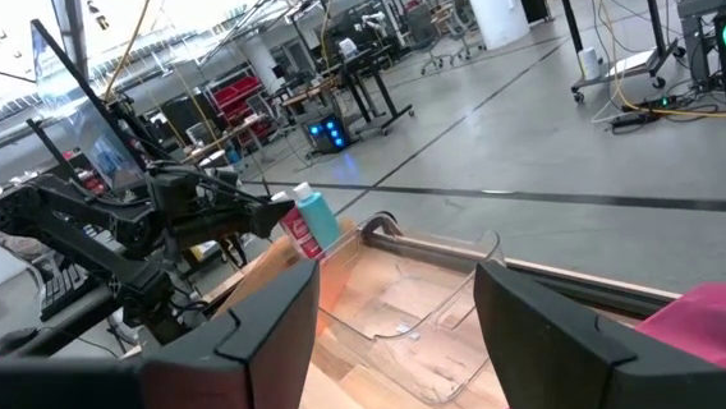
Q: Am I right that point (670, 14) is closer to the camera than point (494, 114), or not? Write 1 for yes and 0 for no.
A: 1
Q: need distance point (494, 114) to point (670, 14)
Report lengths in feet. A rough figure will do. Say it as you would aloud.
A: five feet
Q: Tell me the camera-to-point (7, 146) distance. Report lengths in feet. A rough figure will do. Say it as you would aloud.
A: sixteen feet
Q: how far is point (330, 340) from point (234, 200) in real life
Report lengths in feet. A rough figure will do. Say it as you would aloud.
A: one foot
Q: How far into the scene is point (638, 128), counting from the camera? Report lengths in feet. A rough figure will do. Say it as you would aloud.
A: eight feet
